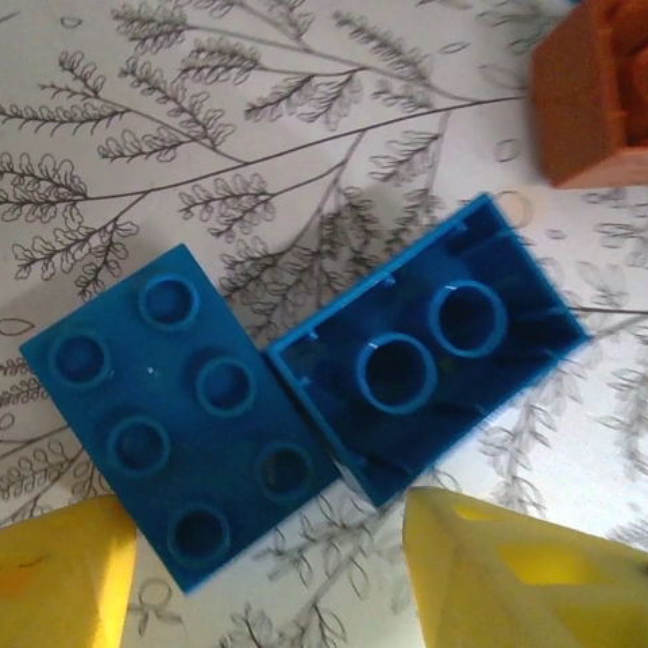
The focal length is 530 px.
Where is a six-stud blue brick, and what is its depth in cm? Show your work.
Position in the image: (176, 413)
Edge pixels: (100, 294), (262, 534)
Size in the image = sqrt((262 - 100)^2 + (534 - 294)^2) = 290 px
True size ≈ 4.6 cm
Depth = focal length * true size / size in the image = 530 * 4.6 / 290 = 8.4 cm
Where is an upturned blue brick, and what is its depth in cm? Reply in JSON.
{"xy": [425, 405], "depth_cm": 9.4}
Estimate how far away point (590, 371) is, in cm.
11.4
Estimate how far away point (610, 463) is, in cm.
11.2
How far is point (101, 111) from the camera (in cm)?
10.8
